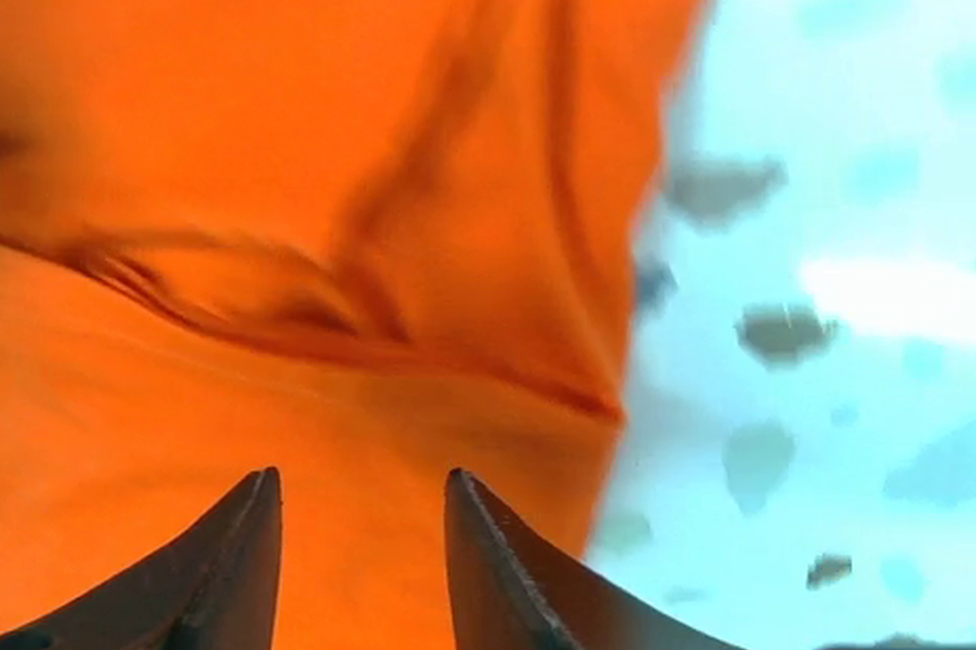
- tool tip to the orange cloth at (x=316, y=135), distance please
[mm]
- 75 mm
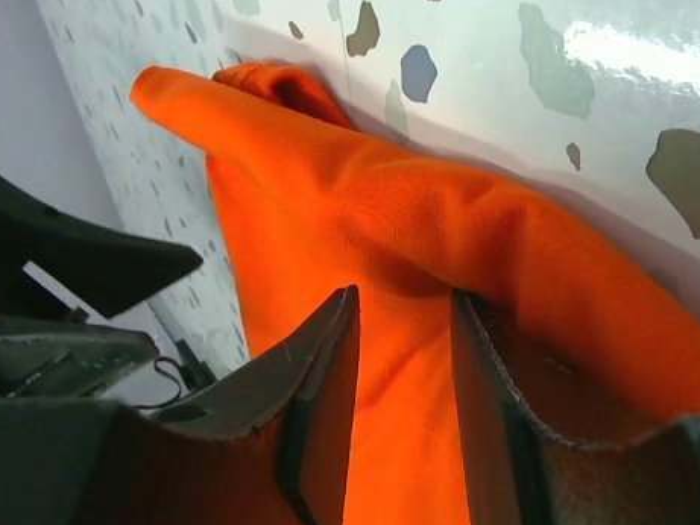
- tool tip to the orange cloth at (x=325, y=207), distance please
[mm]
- 30 mm
